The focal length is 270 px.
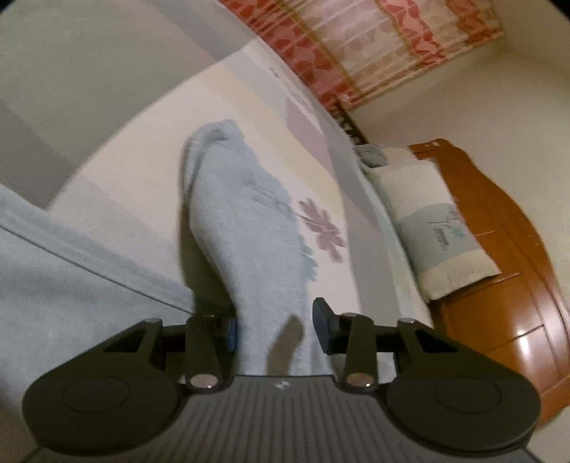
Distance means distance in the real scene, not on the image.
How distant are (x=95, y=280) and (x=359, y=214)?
0.575 meters

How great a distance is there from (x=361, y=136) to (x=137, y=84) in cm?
174.4

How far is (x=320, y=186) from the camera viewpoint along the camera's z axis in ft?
1.495

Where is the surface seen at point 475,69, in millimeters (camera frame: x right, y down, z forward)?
(1926, -1704, 1690)

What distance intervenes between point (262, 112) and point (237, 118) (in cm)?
10.2

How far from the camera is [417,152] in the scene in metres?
1.532

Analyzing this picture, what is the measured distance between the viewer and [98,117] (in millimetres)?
134

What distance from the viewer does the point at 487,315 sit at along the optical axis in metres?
0.774

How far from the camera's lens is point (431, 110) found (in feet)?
6.250

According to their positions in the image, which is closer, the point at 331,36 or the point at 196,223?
the point at 196,223

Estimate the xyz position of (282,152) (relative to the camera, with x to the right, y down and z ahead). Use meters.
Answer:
(0.000, -0.129, 0.380)

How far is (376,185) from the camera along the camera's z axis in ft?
3.635

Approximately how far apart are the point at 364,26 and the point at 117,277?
8.112 feet

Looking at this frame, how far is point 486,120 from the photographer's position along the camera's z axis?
4.687 ft

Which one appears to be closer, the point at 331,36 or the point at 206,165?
the point at 206,165

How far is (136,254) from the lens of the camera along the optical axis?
0.126m

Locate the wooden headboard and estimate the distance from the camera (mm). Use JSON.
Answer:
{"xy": [499, 285], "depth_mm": 806}
